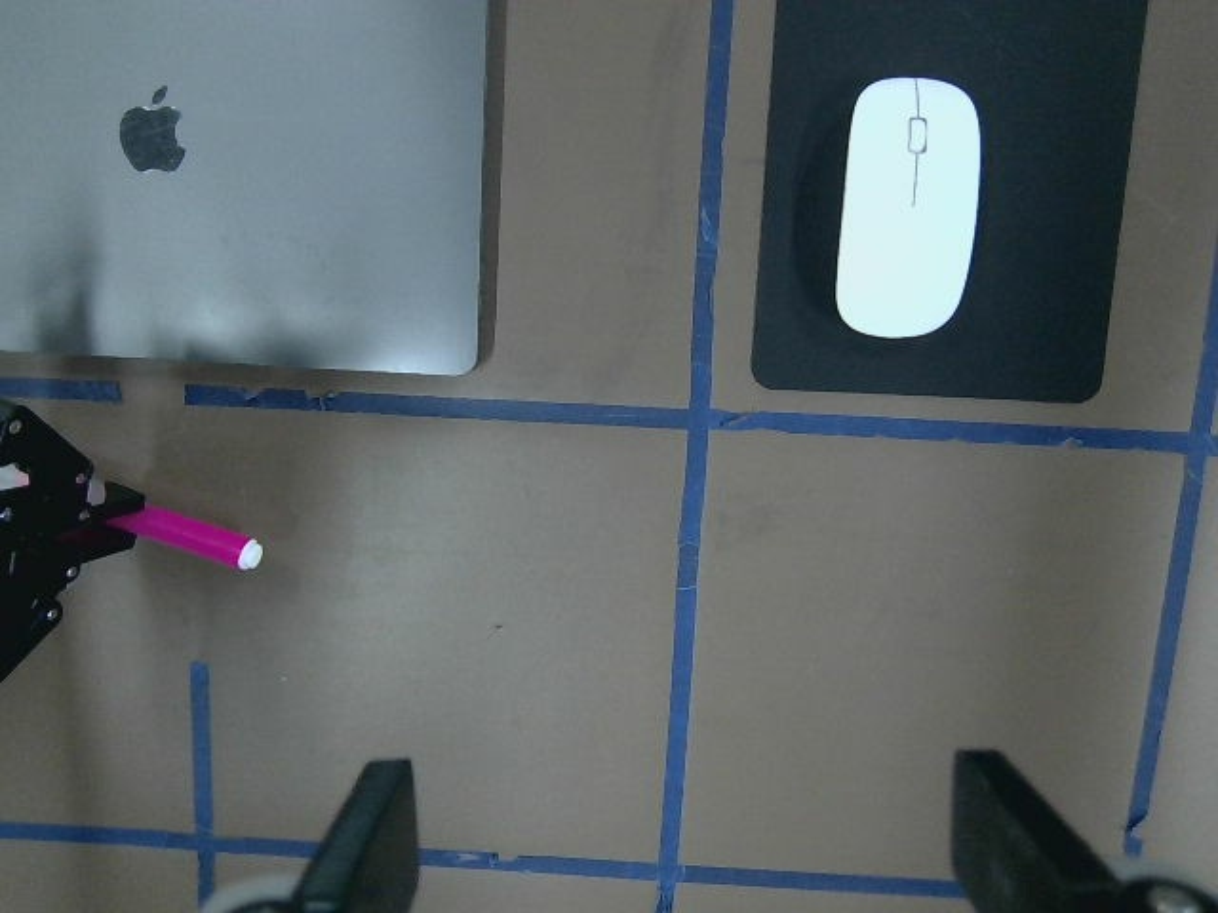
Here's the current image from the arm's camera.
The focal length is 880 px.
> Determine whether the mouse seen at 916,132 is wider than 10 centimeters. Format: JSON
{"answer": false}
> The mouse seen at 916,132, length end to end (cm)? Format: JSON
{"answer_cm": 11.2}
> Guess how far the mouse seen at 916,132 is from the lens. Give it in cm. Format: JSON
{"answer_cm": 38.2}
